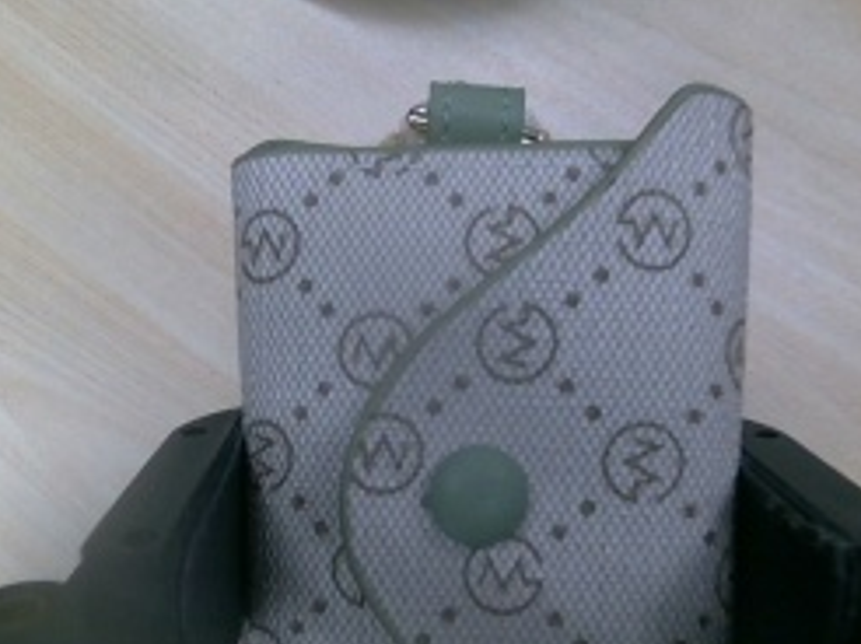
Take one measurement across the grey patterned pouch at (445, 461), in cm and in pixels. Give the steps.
Real size ≈ 5.3 cm
Opposite edges: (248, 460), (735, 463)
Size in the image = √((735 − 248)² + (463 − 460)²) = 487 px
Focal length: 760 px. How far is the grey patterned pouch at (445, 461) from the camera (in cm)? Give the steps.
Depth = focal length × real size / size in the image = 760 × 5.3 / 487 = 8.3 cm
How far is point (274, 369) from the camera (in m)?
0.08
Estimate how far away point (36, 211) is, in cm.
17.9
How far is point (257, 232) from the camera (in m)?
0.08
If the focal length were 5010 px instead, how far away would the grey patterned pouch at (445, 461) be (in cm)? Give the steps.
Depth = focal length × real size / size in the image = 5010 × 5.3 / 487 = 54.5 cm
